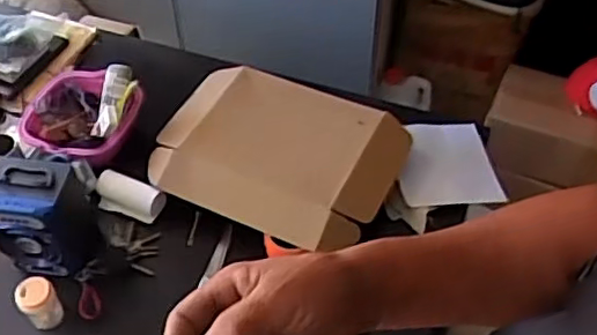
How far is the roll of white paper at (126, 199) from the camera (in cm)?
126.9
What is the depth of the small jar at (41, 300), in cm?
111.4
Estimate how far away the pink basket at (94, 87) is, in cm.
135.2
